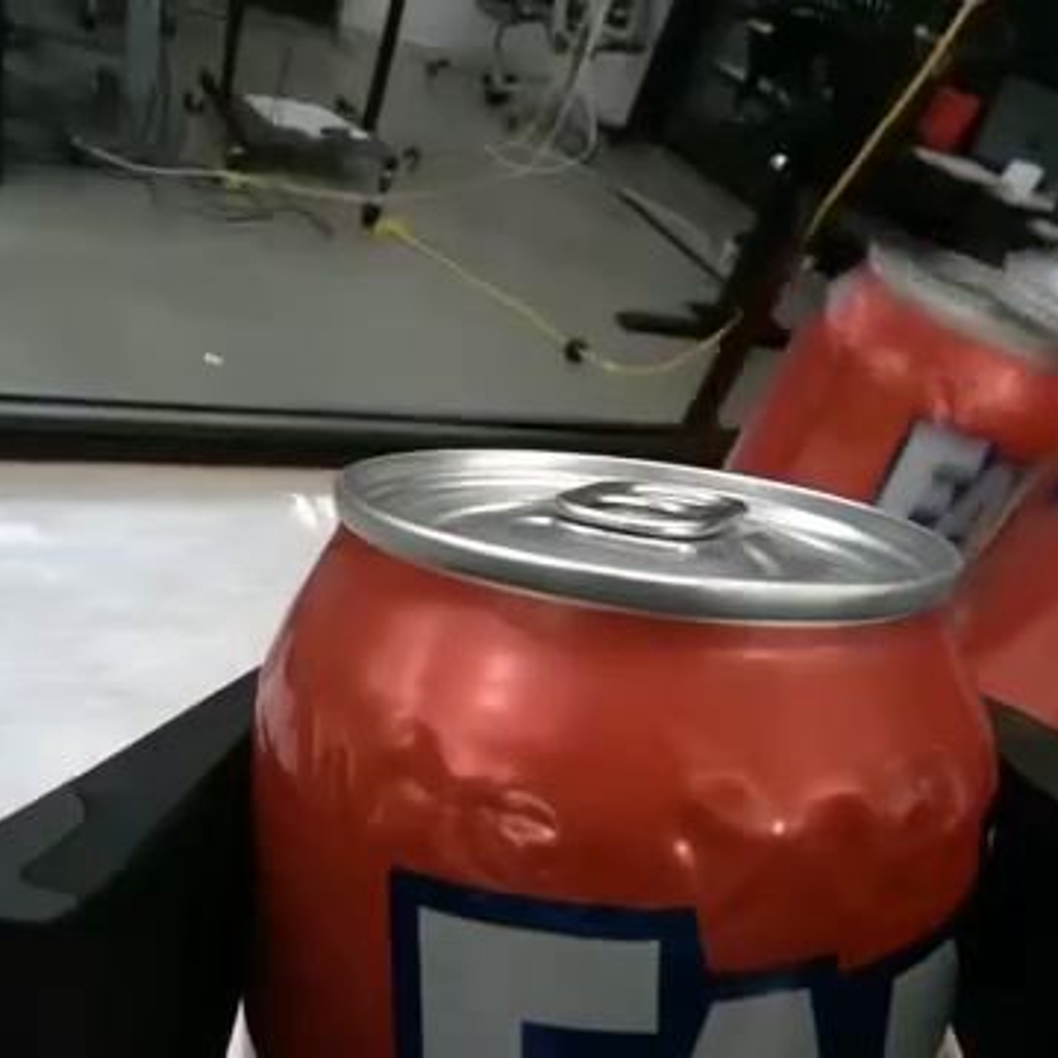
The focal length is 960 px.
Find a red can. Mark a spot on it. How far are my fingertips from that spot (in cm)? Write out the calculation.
Where the fingertips would meet: at (558, 706), depth ≈ 11.0 cm
Red can: at (627, 765), depth ≈ 6.4 cm
Ahead = object depth - fingertip depth = 6.4 - 11.0 = -4.6 cm
Right of the fingertips ≈ 0.0 cm
Down from the fingertips ≈ -0.4 cm
Distance = sqrt(ahead^2 + right^2 + down^2) = sqrt((-4.6)^2 + 0.0^2 + (-0.4)^2) = 4.6 cm
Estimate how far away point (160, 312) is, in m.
2.191
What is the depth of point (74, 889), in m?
0.061
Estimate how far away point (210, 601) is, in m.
0.315
